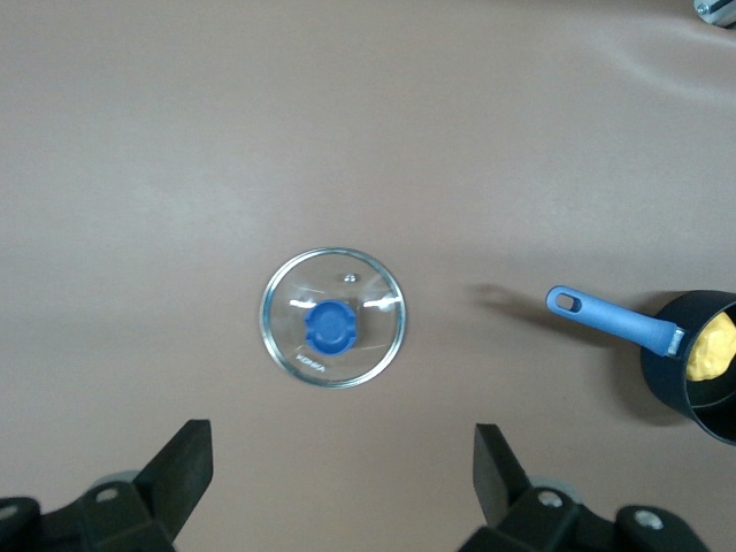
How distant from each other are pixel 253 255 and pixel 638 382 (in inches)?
19.99

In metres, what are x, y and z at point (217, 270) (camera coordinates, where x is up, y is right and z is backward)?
(0.012, -0.184, -0.532)

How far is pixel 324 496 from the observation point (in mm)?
566

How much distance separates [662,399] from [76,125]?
2.540 feet

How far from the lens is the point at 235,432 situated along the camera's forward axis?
0.55 metres

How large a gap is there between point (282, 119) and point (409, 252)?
0.708 ft

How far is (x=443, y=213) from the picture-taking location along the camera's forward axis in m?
0.53

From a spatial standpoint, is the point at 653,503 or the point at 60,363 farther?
the point at 653,503

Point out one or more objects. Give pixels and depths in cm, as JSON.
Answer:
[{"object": "lid", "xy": [332, 317], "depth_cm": 48.7}]

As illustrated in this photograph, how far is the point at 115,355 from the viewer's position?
53.9 centimetres

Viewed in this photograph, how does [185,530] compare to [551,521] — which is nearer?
[551,521]

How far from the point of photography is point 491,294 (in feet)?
1.79

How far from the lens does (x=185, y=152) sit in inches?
20.34

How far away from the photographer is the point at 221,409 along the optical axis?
55.0 cm

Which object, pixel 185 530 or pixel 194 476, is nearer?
pixel 194 476

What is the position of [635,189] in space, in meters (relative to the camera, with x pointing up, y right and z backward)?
(0.112, 0.321, -0.538)

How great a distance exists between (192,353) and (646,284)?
0.57m

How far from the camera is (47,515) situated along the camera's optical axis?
10.5 cm
